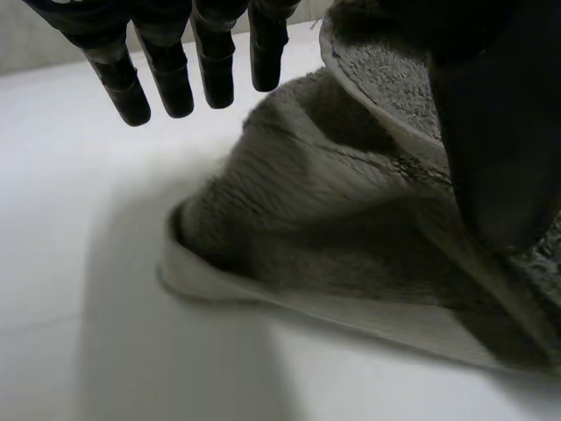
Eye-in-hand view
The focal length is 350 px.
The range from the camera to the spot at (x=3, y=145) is 294 mm.
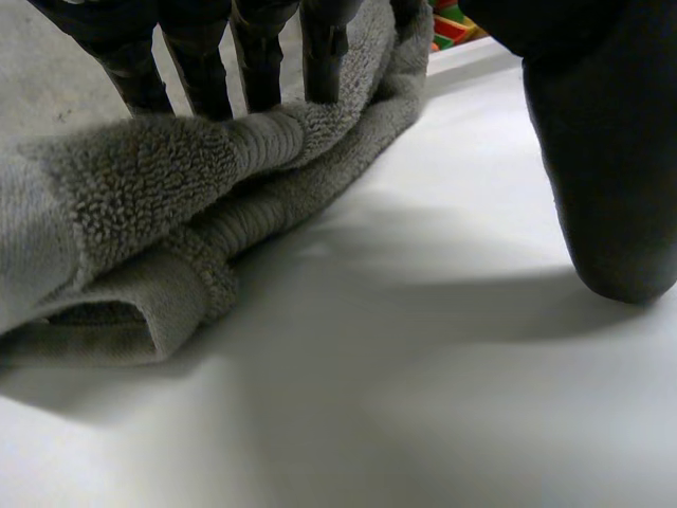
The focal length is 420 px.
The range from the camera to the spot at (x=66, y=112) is 683 mm.
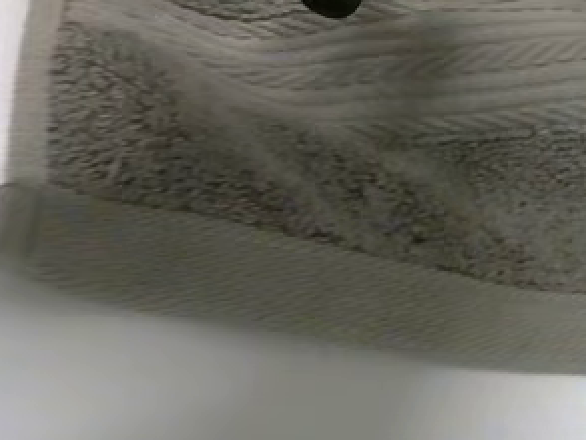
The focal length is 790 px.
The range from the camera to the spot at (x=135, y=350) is 136 mm.
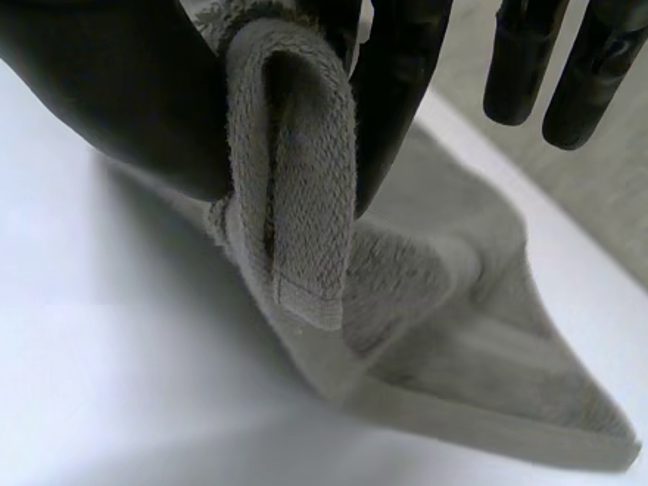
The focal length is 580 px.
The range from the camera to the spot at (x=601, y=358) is 401 mm.
